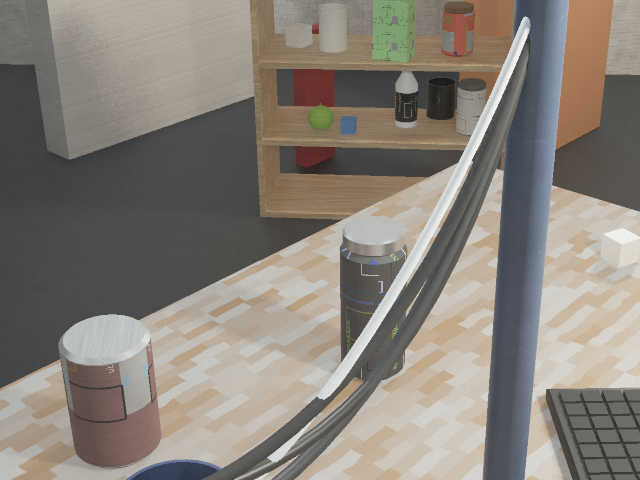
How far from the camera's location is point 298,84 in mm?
2971

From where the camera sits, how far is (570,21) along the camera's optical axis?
118.01 inches

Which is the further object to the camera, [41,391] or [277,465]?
[41,391]

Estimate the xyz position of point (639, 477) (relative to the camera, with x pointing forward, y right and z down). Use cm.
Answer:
(80.0, 25.2, 18.7)

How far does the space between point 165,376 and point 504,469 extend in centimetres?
41.0

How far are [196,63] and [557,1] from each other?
3001 millimetres

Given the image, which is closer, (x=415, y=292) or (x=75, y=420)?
(x=415, y=292)

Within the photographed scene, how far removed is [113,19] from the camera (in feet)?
10.27

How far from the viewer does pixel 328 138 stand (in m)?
2.68

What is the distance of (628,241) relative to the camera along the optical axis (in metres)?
1.13

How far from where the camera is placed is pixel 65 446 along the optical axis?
874mm

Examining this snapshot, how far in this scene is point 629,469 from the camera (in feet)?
2.65

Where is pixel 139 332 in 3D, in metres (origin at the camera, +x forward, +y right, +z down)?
(0.830, -0.148, 0.076)

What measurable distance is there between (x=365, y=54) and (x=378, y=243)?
181.0cm

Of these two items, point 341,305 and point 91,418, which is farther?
point 341,305

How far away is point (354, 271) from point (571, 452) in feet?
0.78

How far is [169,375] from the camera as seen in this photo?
3.174 feet
